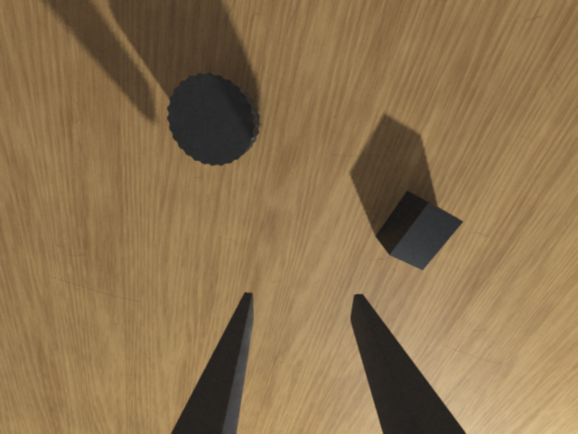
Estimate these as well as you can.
The estimated distance from the spot at pixel (215, 234) to the block near (416, 231) is 11.9 centimetres.
Looking through the camera, the cap near (212, 119) is about 10.4 centimetres away.
The camera sees the block near (416, 231) at a depth of 13.0 centimetres.
